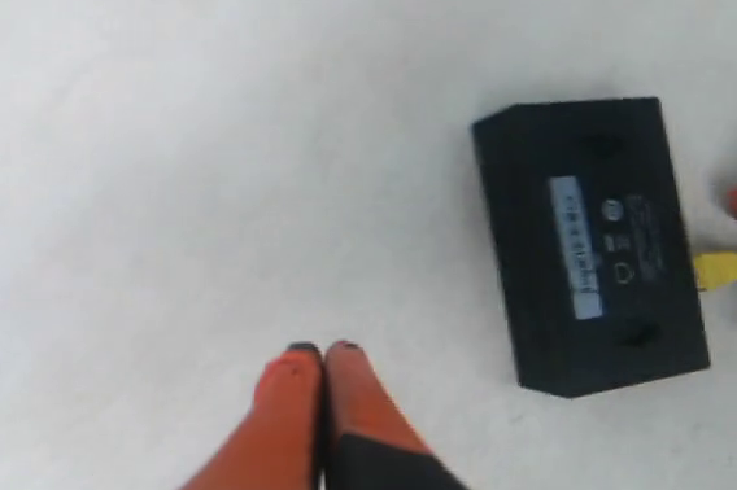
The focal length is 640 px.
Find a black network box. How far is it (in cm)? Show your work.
Position in the image: (579, 188)
Edge pixels: (564, 103), (618, 387)
Apparent size = sqrt((618 - 564)^2 + (387 - 103)^2) = 289 px
Actual size ≈ 8.4 cm
Depth = focal length * actual size / apparent size = 640 * 8.4 / 289 = 18.6 cm
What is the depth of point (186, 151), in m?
0.175
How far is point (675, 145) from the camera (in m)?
0.236
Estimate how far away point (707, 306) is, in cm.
23.3
